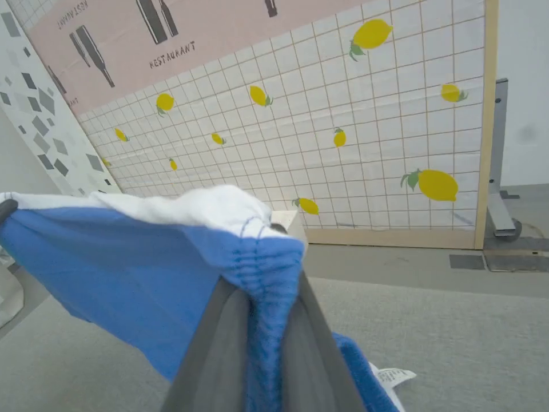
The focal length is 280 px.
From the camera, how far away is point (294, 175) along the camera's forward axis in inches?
32.20

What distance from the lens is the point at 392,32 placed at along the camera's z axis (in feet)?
1.797

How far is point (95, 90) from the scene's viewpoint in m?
0.905

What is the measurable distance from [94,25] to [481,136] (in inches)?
40.50

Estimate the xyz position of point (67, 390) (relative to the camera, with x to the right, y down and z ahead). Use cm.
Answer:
(-23.7, 21.2, 30.0)

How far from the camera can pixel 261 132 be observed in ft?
2.551

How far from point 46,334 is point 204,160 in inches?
24.79

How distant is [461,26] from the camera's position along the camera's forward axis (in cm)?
50.5

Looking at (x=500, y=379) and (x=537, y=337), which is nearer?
(x=500, y=379)

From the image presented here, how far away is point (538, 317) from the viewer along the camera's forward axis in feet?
0.827

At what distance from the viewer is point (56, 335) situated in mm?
390

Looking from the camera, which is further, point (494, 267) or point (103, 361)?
point (494, 267)

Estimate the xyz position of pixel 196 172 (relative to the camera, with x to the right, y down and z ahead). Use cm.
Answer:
(-26.8, -11.5, 96.0)

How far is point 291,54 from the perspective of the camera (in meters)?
0.633

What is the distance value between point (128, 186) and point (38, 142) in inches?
20.92

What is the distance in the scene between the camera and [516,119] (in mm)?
703

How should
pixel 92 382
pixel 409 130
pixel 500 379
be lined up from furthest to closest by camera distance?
pixel 409 130
pixel 92 382
pixel 500 379

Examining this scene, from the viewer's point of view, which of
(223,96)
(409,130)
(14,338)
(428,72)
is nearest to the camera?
(14,338)

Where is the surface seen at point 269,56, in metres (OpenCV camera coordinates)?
(-0.011, -0.347, 0.653)

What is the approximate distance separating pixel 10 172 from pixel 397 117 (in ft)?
5.830

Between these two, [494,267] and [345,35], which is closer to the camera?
[345,35]

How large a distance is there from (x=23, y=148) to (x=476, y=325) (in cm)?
187.1

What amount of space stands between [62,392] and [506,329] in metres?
0.454
